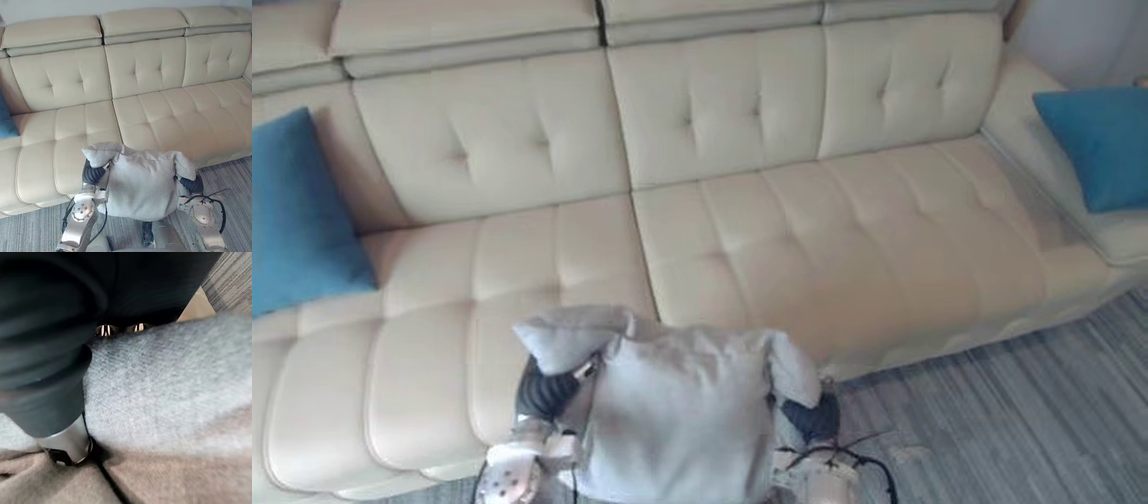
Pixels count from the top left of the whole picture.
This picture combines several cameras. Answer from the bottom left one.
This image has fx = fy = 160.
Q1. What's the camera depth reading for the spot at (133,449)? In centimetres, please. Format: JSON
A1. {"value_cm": 6.5}

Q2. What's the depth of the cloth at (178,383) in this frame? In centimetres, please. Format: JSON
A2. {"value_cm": 4.8}

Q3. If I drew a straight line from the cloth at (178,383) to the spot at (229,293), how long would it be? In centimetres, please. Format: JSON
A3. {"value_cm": 88.9}

